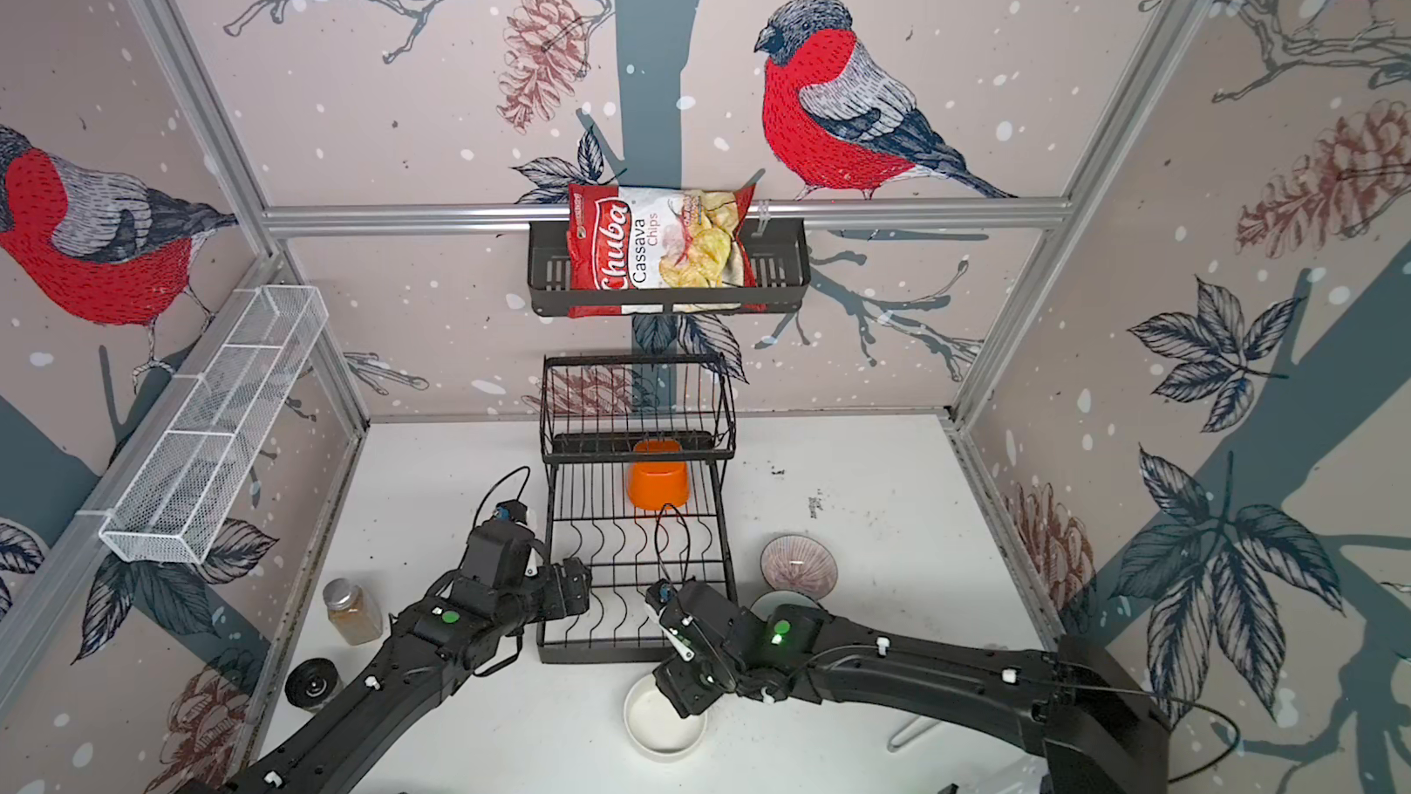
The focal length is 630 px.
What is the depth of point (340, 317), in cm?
107.1
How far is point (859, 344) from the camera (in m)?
1.167
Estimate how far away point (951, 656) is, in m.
0.506
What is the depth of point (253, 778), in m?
0.434
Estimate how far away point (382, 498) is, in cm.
112.0
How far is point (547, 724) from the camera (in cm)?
88.6
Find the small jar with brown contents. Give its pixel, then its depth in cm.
(349, 609), 87.2 cm
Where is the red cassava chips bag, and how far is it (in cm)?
(633, 251), 88.8 cm
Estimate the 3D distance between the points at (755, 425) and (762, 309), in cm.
34.5
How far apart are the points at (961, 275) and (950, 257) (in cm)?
4.4
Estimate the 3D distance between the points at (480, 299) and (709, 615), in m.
0.713
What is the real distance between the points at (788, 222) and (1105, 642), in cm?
75.8
